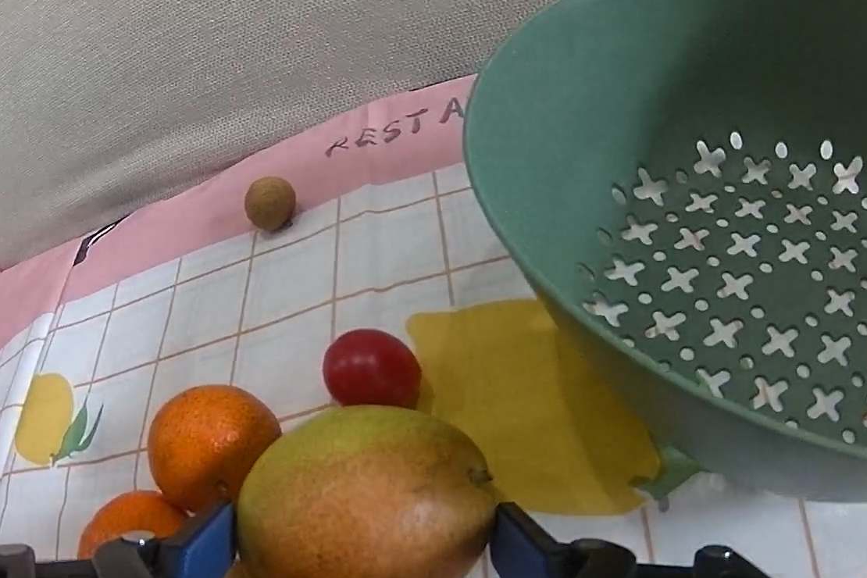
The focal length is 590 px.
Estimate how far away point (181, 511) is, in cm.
19.1
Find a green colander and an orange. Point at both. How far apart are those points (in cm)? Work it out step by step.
Green colander: at (736, 171), depth ~ 19.2 cm
Orange: at (211, 432), depth ~ 18.0 cm
Gap in the image plane ~ 22.2 cm
Depth gap = 19.2 - 18.0 = 1.2 cm
Distance = sqrt(gap in the image plane**2 + depth gap**2) = sqrt(22.2**2 + 1.2**2) = 22.2 cm
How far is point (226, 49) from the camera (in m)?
0.34
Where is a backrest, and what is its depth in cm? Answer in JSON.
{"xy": [159, 16], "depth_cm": 32.3}
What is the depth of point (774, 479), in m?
0.10
